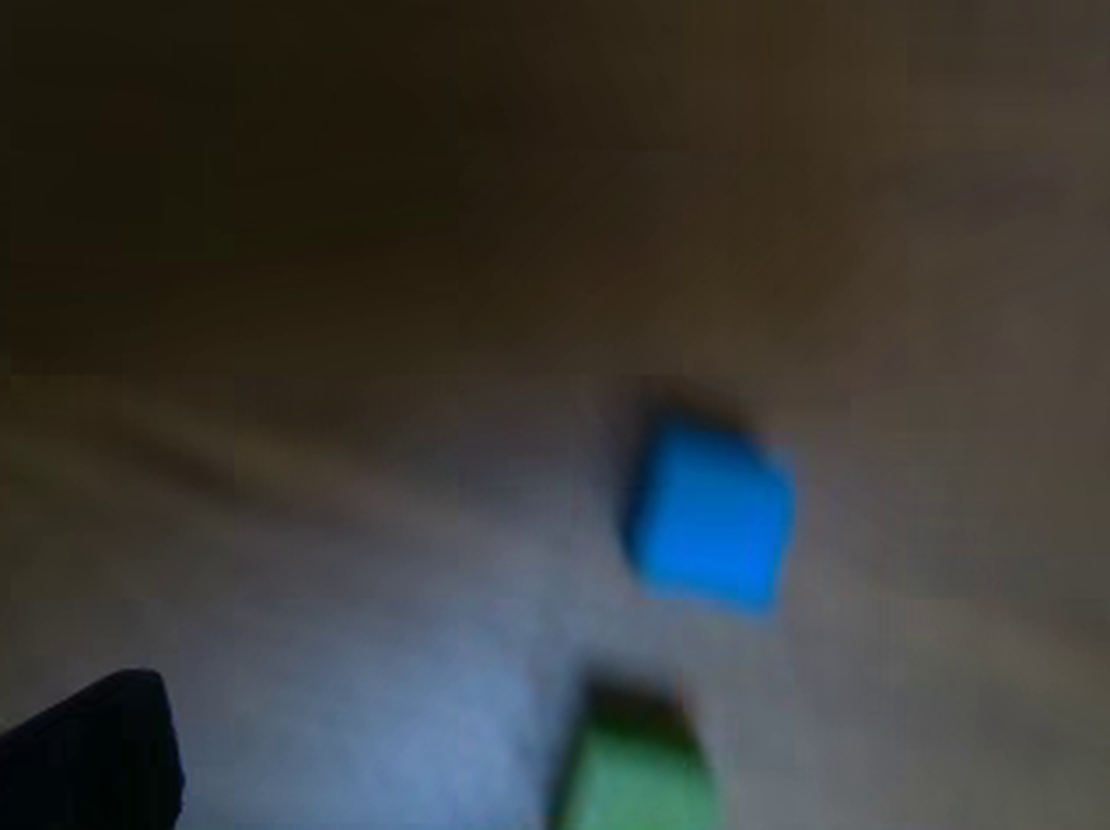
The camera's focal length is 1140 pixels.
Turn the image upside down: which of the green cube at (x=639, y=810) or the blue cube at (x=709, y=527) would now appear lower? -> the blue cube
If this photo were flipped upside down, would the green cube at (x=639, y=810) appear below the blue cube at (x=709, y=527)? -> no
